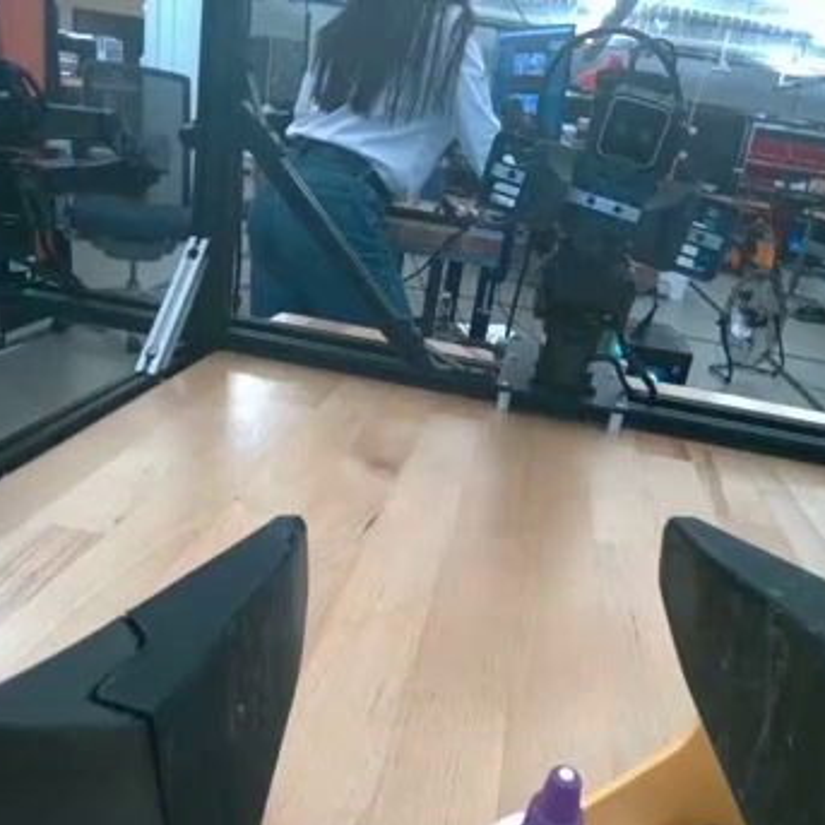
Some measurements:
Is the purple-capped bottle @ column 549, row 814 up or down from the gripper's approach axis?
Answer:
down
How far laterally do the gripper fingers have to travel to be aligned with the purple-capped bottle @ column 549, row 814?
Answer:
15 millimeters right
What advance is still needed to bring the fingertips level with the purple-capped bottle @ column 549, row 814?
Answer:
21 millimeters
